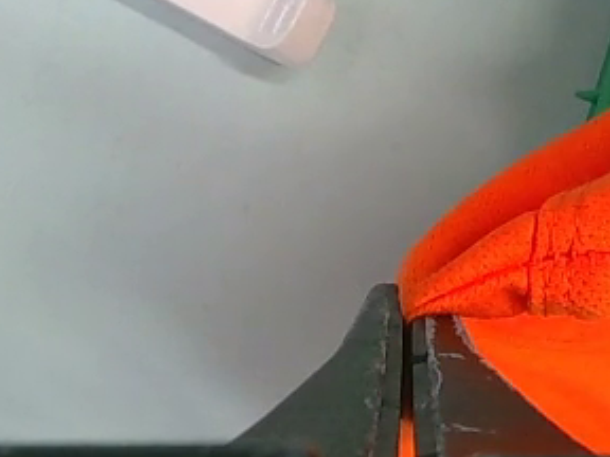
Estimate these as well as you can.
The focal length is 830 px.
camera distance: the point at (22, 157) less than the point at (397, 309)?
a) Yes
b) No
b) No
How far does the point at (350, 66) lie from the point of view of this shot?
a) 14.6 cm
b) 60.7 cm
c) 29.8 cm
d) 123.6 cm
c) 29.8 cm
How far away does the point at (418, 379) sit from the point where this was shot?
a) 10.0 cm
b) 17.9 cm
a) 10.0 cm
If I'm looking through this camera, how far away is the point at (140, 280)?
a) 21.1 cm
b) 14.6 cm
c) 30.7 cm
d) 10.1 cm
c) 30.7 cm
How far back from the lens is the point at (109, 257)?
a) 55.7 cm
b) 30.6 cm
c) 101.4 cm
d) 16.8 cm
b) 30.6 cm
